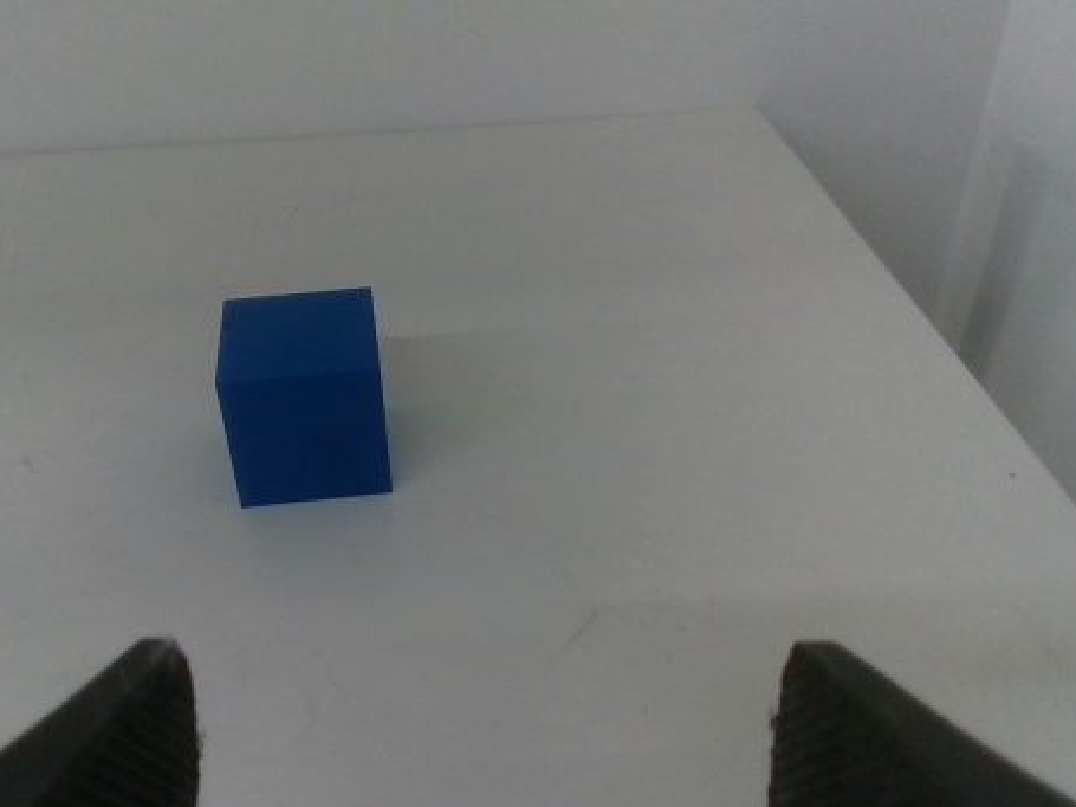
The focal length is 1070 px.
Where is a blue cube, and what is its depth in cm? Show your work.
Position in the image: (296, 368)
Edges: (289, 298), (310, 498)
Apparent span = sqrt((310 - 289)^2 + (498 - 298)^2) = 201 px
True span: about 6.7 cm
Distance from the camera = focal length * true span / apparent span = 1070 * 6.7 / 201 = 35.7 cm
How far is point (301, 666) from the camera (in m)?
0.298
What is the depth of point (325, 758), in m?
0.273
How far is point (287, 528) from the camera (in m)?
0.346
